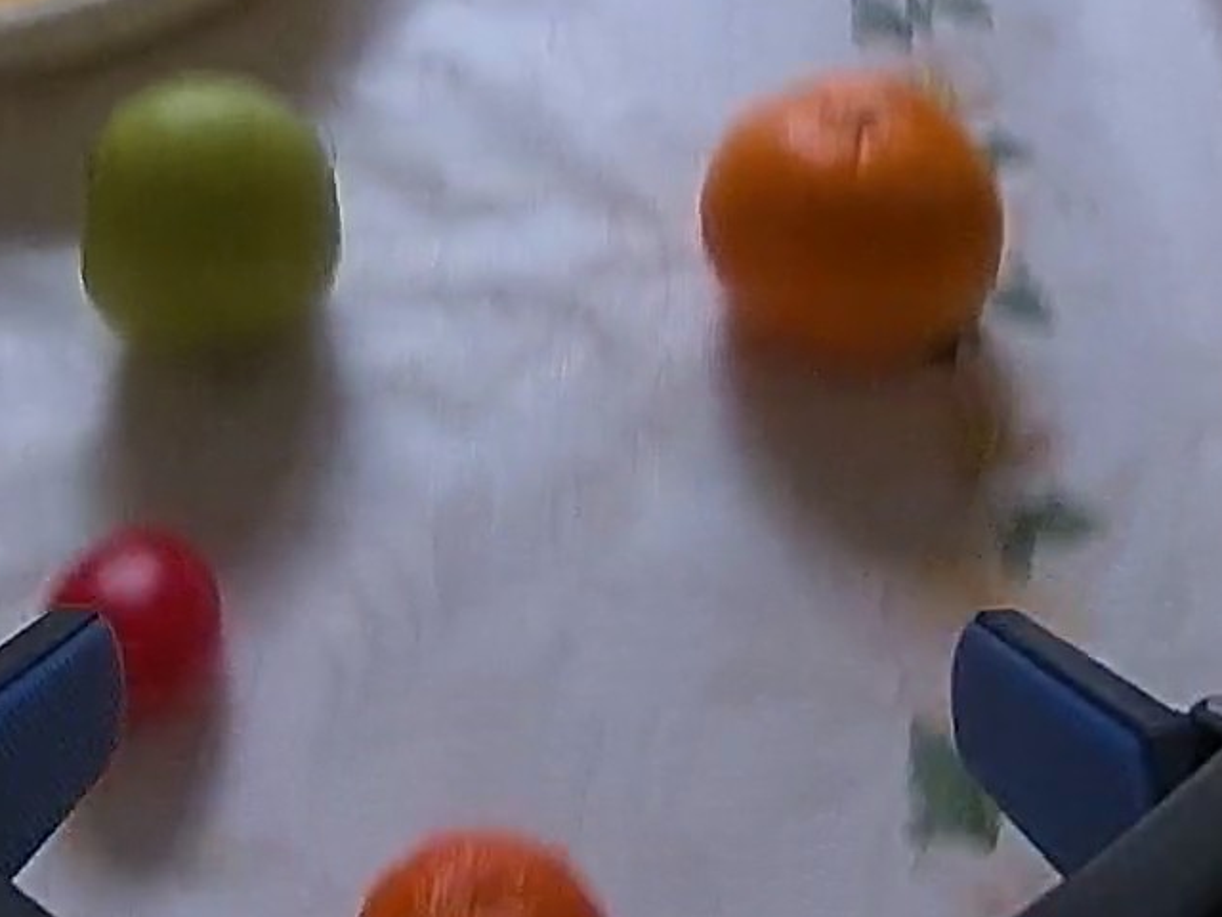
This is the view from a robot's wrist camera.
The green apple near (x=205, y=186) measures 4.7 centimeters across.
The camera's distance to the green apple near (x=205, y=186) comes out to 24.9 centimeters.
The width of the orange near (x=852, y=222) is 5.4 centimeters.
